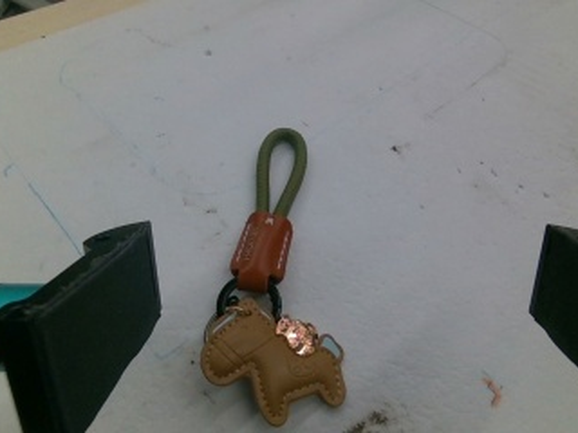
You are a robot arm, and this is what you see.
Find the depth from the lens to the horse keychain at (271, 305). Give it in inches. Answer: around 6.7 in
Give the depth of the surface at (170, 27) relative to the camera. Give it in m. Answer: around 0.308 m
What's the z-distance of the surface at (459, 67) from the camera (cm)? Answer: around 28.7 cm
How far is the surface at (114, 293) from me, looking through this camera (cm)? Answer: around 7.6 cm
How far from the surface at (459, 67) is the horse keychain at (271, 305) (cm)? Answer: around 23.4 cm
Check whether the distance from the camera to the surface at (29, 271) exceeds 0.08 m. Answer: yes
